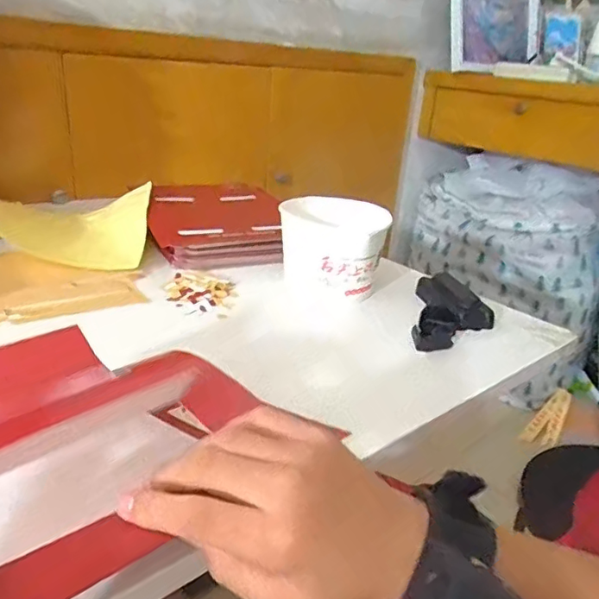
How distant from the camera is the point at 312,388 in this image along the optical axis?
1.570ft

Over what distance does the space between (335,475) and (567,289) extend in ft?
4.025

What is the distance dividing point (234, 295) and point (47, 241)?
25.4cm

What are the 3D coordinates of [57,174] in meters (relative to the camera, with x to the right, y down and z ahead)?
(-0.412, -0.212, 0.915)

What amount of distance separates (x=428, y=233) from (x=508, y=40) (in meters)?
0.527

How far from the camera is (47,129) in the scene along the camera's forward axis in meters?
0.877

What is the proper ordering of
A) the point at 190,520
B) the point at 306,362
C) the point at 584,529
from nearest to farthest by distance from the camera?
the point at 190,520, the point at 306,362, the point at 584,529

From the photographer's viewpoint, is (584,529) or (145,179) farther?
(145,179)

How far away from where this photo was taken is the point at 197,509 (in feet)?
0.725

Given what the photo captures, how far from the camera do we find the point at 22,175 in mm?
902

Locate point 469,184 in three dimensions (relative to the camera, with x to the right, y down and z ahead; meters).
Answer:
(0.459, -0.312, 1.454)

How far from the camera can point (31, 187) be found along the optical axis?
91.2 centimetres

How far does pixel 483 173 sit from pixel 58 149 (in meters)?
1.056

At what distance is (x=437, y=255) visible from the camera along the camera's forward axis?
145.1 cm

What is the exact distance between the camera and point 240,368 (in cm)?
49.8

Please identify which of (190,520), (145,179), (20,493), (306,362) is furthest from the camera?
(145,179)

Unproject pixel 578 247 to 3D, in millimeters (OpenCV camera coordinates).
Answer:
(655, -122, 1261)

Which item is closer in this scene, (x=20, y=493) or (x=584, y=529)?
(x=20, y=493)

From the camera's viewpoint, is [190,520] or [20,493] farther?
[20,493]

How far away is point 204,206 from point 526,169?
0.921 metres

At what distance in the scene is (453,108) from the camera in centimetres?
138.8

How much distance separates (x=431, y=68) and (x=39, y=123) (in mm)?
941

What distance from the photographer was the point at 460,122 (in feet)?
4.608
